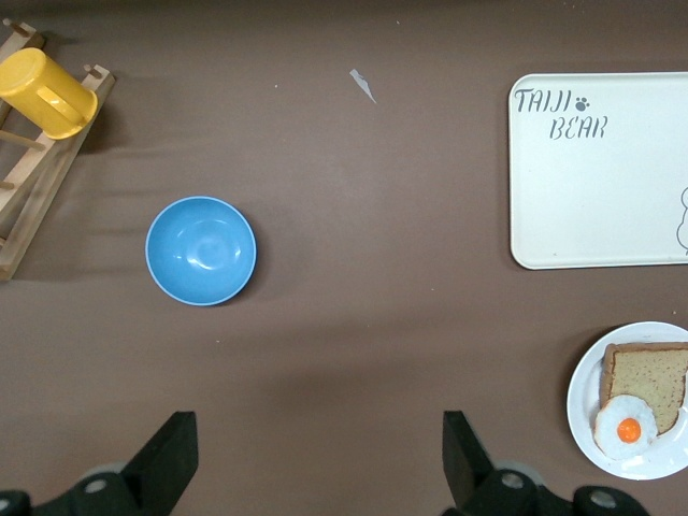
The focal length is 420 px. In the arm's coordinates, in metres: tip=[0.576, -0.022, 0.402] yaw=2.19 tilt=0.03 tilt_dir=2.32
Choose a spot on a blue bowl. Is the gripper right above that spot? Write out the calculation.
Blue bowl: at (199, 241)
Where the gripper would land: (330, 284)
Gap right in the picture: about -0.169 m
Gap up in the picture: about 0.063 m
Picture right, in the arm's axes = (cos(yaw), sin(yaw)) = (cos(2.19), sin(2.19)) = (-0.580, 0.814)
Picture up, in the arm's axes = (-sin(yaw), cos(yaw)) = (-0.814, -0.580)
Move = gap right * picture right + gap up * picture up = -0.169 * (-0.580, 0.814) + 0.063 * (-0.814, -0.580) = (0.047, -0.174) m
New position = tip + move = (0.576, -0.022) + (0.047, -0.174) = (0.623, -0.196) m
Distance to move = sqrt(0.047^2 + (-0.174)^2) = 0.180 m
Lined up (within 0.02 m)? 0.180 >= 0.02, so no
